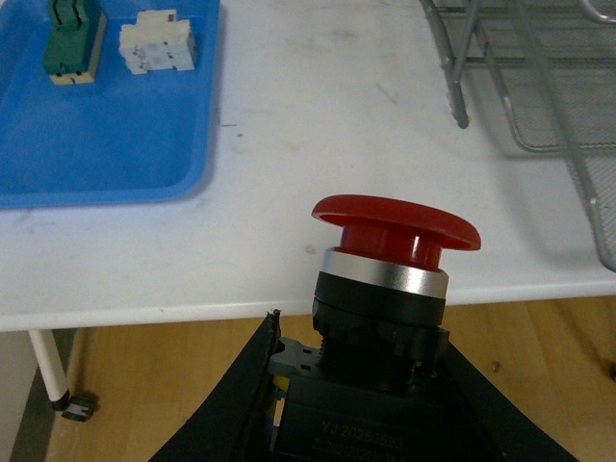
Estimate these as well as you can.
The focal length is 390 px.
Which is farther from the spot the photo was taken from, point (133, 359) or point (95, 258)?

point (133, 359)

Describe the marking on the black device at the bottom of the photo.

Faint printed letters and digits

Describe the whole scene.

A white tabletop is seen from above, with a blue tray holding a green piece and a white piece at the upper left and a grey metal wire rack at the upper right. In the foreground, a black device with a silver ring and a red mushroom-shaped top juts into view. Below the table's edge is a wood-look floor, with a white table leg ending in a dark caster at the left.

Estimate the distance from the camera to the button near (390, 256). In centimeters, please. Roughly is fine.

8 cm

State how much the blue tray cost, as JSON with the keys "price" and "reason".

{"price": null, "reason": "The photo doesn't show what the tray cost."}

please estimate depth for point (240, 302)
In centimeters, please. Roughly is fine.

33 cm

